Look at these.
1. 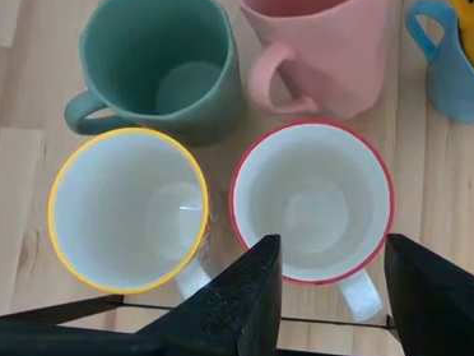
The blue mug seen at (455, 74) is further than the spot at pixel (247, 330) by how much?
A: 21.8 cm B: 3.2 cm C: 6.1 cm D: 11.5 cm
A
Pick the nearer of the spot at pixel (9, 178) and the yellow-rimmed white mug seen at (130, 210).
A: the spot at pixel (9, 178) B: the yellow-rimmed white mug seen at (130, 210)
B
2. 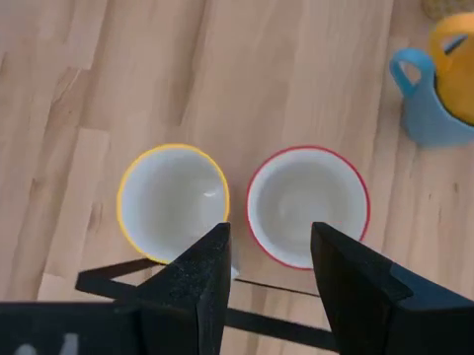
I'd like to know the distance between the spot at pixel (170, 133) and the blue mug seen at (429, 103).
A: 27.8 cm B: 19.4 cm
A
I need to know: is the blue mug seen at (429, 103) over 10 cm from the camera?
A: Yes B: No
A
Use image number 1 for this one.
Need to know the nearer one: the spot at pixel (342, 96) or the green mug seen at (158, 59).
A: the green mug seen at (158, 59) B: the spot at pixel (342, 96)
B
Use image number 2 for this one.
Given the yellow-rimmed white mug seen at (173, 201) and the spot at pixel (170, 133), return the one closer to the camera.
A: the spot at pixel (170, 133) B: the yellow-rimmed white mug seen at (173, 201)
B
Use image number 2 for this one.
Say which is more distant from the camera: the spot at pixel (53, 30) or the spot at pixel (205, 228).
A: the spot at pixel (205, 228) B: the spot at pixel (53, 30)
B
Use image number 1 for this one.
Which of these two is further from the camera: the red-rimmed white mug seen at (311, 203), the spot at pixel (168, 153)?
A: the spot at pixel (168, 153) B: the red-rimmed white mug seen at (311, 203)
B
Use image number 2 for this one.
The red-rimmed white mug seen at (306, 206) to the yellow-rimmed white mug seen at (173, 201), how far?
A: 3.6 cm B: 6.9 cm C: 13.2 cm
C
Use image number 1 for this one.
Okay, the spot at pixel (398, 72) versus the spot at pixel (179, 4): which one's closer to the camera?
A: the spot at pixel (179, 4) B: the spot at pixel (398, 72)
A
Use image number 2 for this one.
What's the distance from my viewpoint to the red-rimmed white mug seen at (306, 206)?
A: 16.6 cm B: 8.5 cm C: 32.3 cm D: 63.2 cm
C
